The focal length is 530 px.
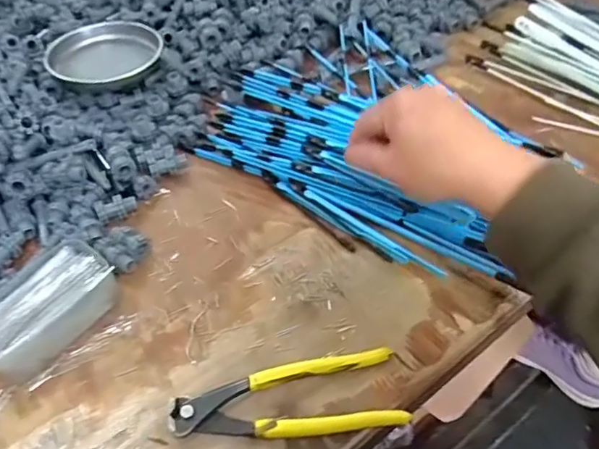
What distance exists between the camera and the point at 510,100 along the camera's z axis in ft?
1.886

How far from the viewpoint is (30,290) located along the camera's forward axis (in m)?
0.415

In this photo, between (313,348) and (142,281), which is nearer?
(313,348)

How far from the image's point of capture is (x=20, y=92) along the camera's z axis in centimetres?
57.7

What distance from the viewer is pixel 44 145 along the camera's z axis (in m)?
0.547

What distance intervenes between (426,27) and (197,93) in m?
0.280

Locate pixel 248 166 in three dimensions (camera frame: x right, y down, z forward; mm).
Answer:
(-51, -56, 525)

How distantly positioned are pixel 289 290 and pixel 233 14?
39.3 cm

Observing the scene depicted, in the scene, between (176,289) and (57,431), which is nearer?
(57,431)

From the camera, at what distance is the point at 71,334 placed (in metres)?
0.408

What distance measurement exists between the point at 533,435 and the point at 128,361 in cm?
94.7

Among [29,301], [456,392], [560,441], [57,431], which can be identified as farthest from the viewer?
[560,441]

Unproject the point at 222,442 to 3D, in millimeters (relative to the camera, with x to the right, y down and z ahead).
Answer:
(-54, 153, 356)

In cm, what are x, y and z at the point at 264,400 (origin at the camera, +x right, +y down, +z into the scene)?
(-2.6, 12.7, 37.0)

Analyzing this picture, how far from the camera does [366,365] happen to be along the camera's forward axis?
0.382 m

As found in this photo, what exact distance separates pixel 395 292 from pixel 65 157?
13.53 inches

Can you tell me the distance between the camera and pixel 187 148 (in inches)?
21.95

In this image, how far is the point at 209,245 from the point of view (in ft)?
1.549

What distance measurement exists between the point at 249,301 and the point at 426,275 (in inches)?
5.75

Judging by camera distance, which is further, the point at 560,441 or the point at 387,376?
the point at 560,441

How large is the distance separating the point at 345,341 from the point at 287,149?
20.0cm

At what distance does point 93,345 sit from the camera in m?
0.413

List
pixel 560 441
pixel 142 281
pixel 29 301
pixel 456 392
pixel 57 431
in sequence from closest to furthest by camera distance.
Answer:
1. pixel 57 431
2. pixel 29 301
3. pixel 142 281
4. pixel 456 392
5. pixel 560 441
